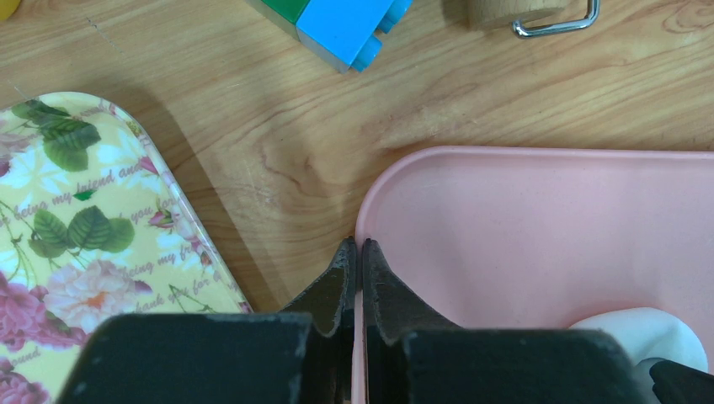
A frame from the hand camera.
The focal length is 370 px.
the pink tray @ (534, 237) left/right from fingers (cm; positive means right)	7.4
the pink tray @ (534, 237) approach depth from the jaw tips (cm)	0.7
